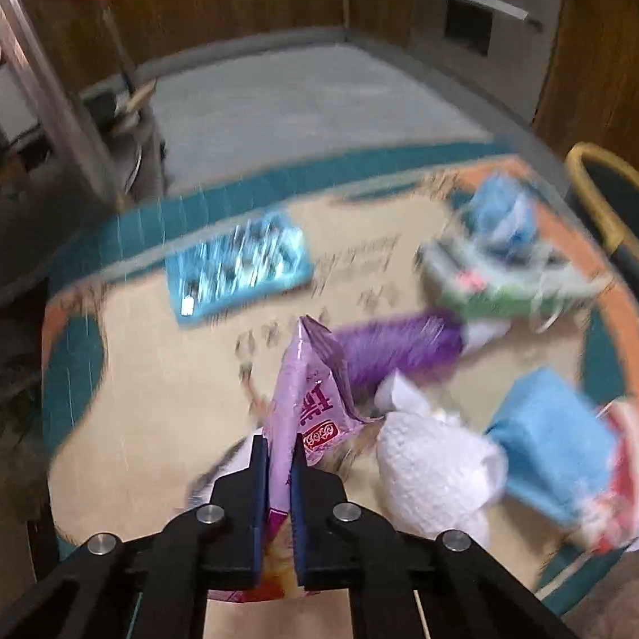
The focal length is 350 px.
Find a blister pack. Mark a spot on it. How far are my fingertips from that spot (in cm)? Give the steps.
Where the fingertips would meet: pixel (274, 453), depth ≈ 13.1 cm
Blister pack: pixel (237, 269), depth ≈ 22.9 cm
Forward = object depth - fingertip depth = 22.9 - 13.1 = 9.8 cm
Right of the fingertips ≈ -2.5 cm
Down from the fingertips ≈ -9.8 cm
Total distance = sqrt(forward^2 + right^2 + down^2) = sqrt(9.8^2 + (-2.5)^2 + (-9.8)^2) = 14.1 cm
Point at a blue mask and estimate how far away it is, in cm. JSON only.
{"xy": [553, 444], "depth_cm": 12.8}
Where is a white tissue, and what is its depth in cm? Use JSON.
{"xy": [435, 473], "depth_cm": 12.0}
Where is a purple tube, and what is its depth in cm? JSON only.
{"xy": [398, 348], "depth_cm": 17.7}
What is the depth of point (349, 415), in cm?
13.5
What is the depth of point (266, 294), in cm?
22.6
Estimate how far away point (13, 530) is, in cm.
33.1
